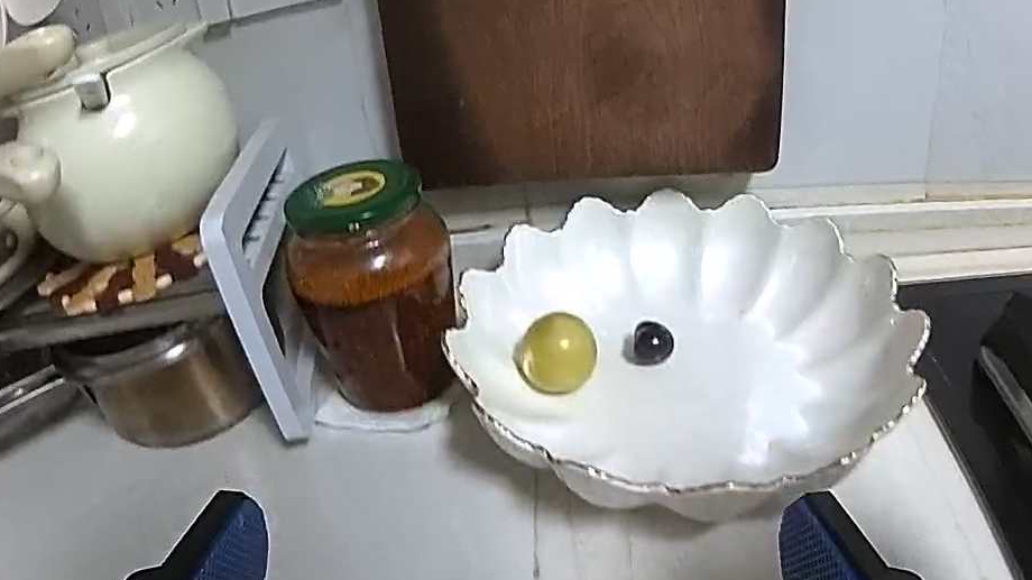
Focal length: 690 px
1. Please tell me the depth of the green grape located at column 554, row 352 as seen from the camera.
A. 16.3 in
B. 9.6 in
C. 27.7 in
A
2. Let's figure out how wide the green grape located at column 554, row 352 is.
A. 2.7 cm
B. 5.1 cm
B
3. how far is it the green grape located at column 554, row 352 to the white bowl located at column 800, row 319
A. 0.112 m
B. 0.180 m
B
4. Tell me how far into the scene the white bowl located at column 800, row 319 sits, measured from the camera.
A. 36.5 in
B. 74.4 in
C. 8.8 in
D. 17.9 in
D
